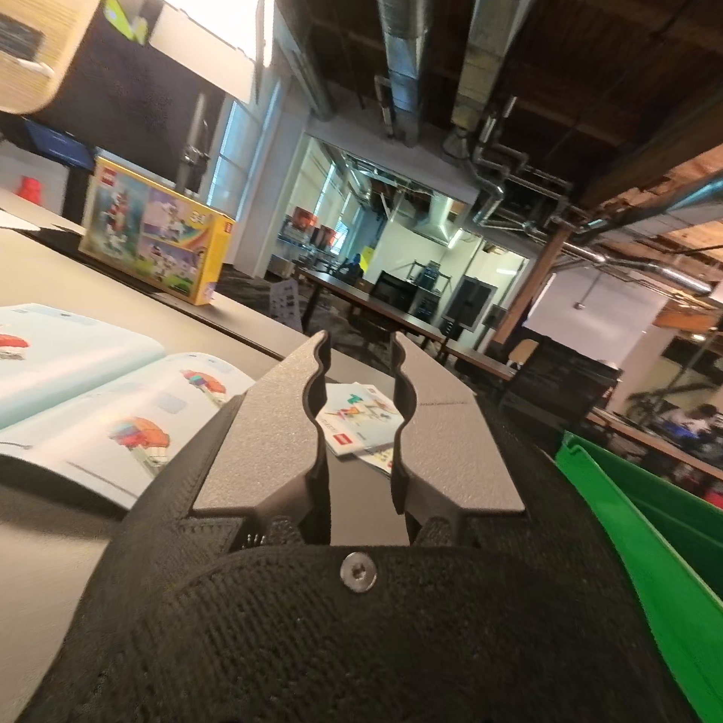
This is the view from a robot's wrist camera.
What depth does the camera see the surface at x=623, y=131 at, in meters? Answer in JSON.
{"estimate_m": 3.113}
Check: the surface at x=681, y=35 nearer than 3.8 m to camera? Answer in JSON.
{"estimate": true}
